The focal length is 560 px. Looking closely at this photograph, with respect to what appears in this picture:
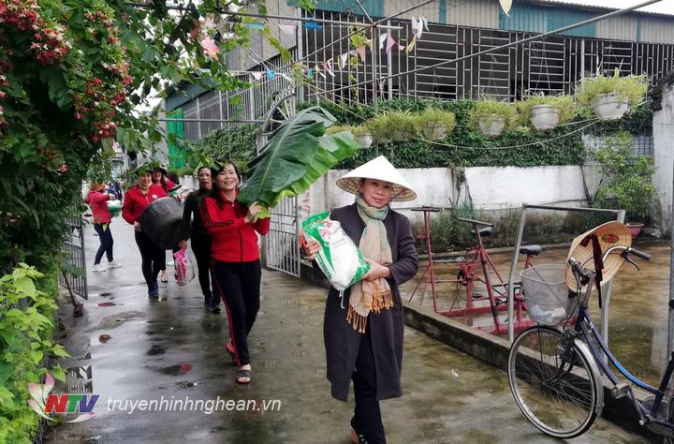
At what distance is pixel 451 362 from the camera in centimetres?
495

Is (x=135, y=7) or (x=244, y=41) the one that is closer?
(x=135, y=7)

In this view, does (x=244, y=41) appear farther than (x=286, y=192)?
Yes

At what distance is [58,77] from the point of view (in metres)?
2.27

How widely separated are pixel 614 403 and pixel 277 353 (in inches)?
113

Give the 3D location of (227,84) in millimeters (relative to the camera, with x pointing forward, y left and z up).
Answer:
(4199, 816, 1027)

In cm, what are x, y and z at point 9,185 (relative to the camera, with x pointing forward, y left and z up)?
(240, 140, 15)

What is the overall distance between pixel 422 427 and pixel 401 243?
4.31 ft

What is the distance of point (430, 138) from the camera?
864 centimetres

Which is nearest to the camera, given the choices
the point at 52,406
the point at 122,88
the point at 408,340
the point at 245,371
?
the point at 122,88

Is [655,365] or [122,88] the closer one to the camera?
[122,88]

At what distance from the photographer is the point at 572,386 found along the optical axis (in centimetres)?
358

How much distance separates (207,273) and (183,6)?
3.84 metres

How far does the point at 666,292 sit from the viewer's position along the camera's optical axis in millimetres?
7605

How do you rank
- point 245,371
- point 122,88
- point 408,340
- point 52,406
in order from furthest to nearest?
point 408,340 → point 245,371 → point 52,406 → point 122,88

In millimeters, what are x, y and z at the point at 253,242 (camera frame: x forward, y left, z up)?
(4809, 718, -173)

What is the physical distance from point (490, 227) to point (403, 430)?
2.77 m

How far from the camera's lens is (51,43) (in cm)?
215

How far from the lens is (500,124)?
770cm

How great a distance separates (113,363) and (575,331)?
3.89 m

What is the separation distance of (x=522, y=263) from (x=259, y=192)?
7332mm

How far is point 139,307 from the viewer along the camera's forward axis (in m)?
7.22

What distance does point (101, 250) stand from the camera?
9.98 metres
